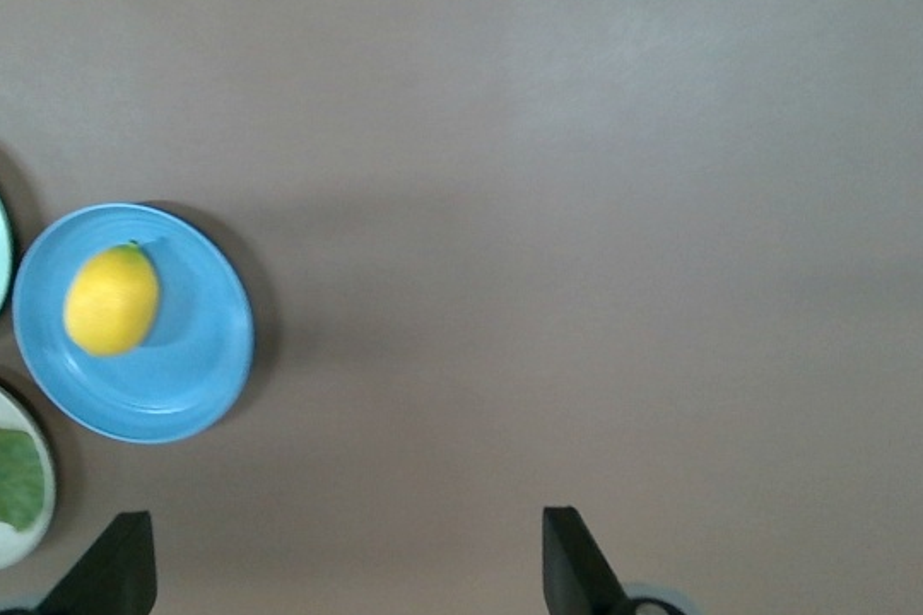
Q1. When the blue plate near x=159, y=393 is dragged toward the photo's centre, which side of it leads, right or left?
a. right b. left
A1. a

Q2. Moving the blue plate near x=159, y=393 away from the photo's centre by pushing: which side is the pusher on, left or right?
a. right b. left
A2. a

